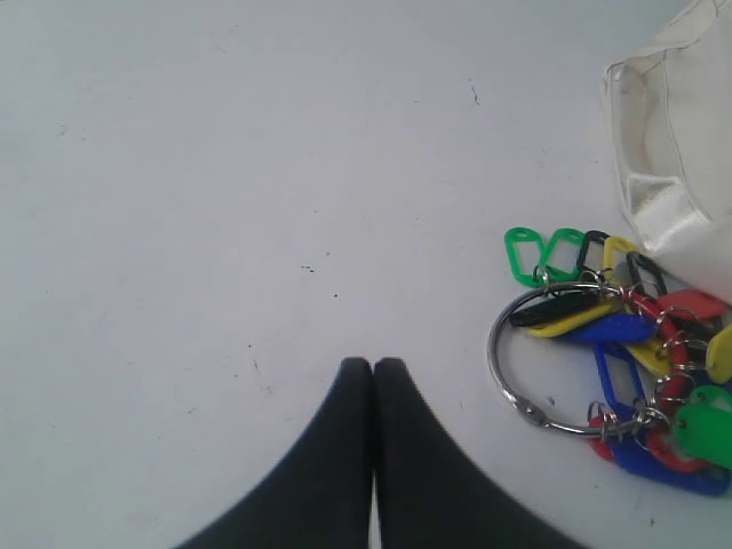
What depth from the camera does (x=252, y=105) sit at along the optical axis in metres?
0.474

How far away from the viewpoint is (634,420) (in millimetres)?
240

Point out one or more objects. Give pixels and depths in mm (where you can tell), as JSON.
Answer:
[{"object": "key tags", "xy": [618, 365], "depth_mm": 269}, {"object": "metal ring", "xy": [509, 360]}]

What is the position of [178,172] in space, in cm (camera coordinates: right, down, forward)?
(-13.3, -5.5, 40.7)

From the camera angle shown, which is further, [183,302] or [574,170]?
[574,170]

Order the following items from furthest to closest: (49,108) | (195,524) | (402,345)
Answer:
(49,108), (402,345), (195,524)

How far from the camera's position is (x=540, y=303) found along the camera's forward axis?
0.290 meters

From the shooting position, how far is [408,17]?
1.914 feet

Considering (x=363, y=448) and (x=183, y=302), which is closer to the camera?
(x=363, y=448)

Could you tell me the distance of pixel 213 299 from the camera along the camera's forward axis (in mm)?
315

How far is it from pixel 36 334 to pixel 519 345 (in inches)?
9.96

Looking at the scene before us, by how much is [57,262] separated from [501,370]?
0.265 meters

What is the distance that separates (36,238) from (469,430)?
11.41 inches

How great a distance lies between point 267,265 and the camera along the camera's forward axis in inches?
13.05

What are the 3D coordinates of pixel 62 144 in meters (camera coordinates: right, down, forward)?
(-0.234, -0.081, 0.442)

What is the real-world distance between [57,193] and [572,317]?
343 mm

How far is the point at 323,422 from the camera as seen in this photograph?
0.090m

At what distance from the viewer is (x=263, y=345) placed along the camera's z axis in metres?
0.289
